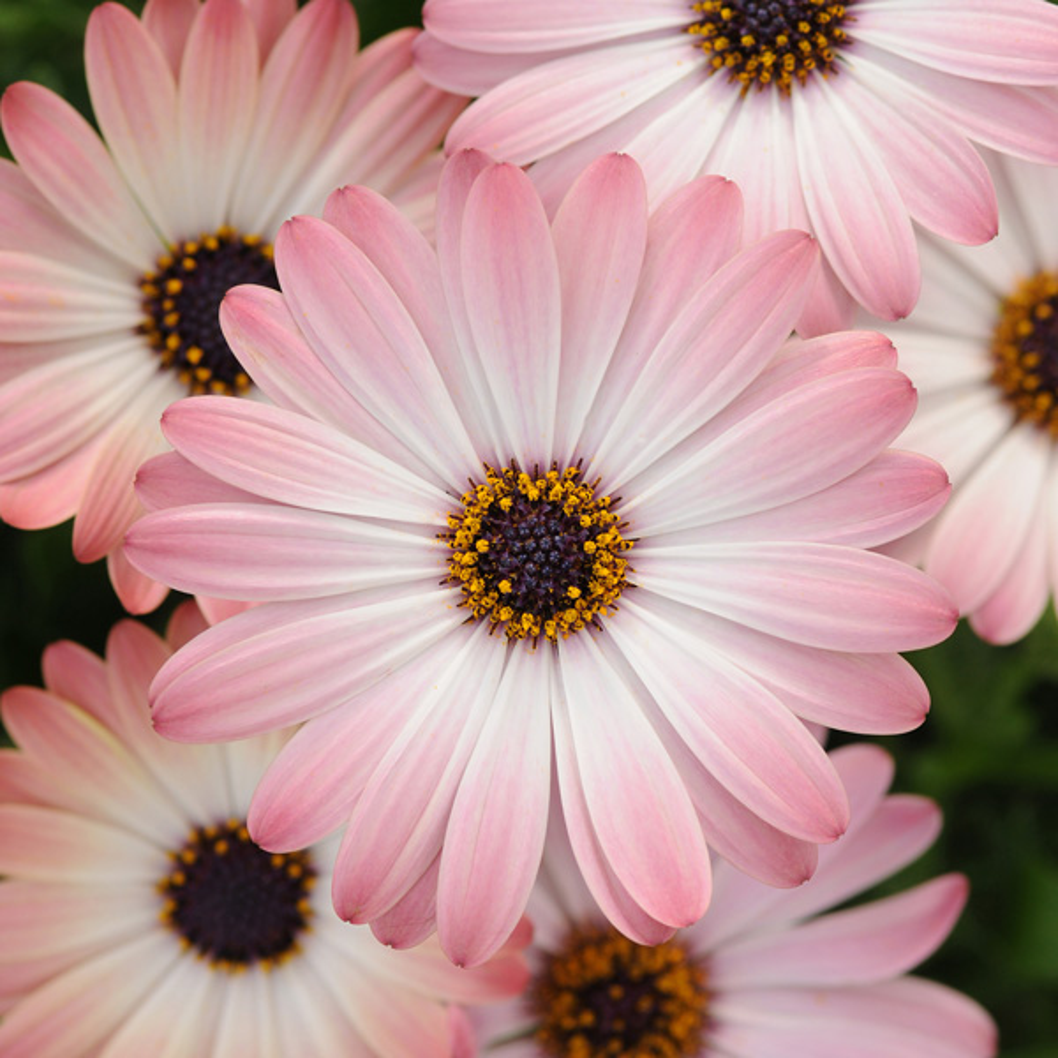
Operator: I need the actual distance from the flower center disc @ x=536, y=552 to the flower petal @ x=498, y=815, not the on-screen one.
Robot: 21 mm
Operator: What's the actual width across the flower petal @ x=498, y=815?
Robot: 7 mm
Operator: Before I do anything, I need to know how wide the flower center disc @ x=536, y=552 is.
Robot: 14 mm
Operator: Report the longest visible dimension of the flower petal @ x=498, y=815.
Robot: 23 mm
